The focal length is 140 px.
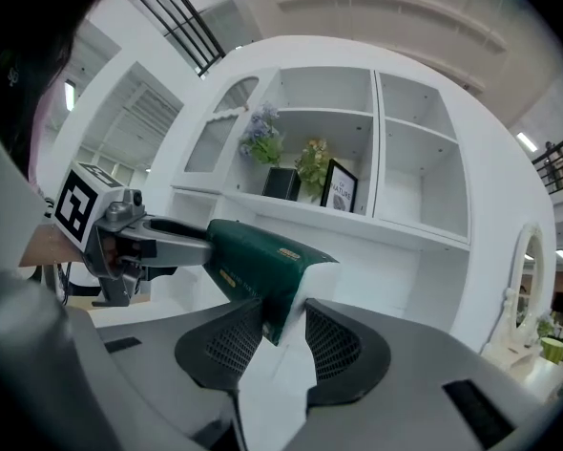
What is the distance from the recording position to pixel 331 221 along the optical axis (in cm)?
37.4

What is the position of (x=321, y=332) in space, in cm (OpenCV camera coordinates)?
(2.6, 7.2, 8.1)

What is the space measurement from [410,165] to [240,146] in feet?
2.10

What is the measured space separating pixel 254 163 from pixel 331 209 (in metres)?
0.35

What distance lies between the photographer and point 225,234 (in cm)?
13.8

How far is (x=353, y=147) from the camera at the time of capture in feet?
1.55

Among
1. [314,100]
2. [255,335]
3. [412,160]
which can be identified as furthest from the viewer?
[314,100]

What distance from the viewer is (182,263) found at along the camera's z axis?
0.406ft

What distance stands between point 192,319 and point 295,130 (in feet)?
1.94

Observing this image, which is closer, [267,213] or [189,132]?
[267,213]

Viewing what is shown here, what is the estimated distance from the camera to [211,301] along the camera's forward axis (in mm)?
436

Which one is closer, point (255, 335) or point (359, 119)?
point (255, 335)

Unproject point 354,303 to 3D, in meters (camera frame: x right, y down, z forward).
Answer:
(0.267, 0.289, 0.458)

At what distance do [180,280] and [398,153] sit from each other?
1.06 m

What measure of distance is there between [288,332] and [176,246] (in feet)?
0.41

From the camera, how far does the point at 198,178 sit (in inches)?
17.63

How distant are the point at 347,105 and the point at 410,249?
0.73 metres

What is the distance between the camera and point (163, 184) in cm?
94.6

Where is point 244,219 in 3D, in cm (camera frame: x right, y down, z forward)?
(-14.3, -2.4, 55.2)

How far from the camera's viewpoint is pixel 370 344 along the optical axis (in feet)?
0.14

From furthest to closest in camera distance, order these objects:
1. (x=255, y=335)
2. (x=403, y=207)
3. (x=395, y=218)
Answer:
(x=403, y=207)
(x=395, y=218)
(x=255, y=335)

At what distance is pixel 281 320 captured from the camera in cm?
9.9

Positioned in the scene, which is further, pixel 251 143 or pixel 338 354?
pixel 251 143
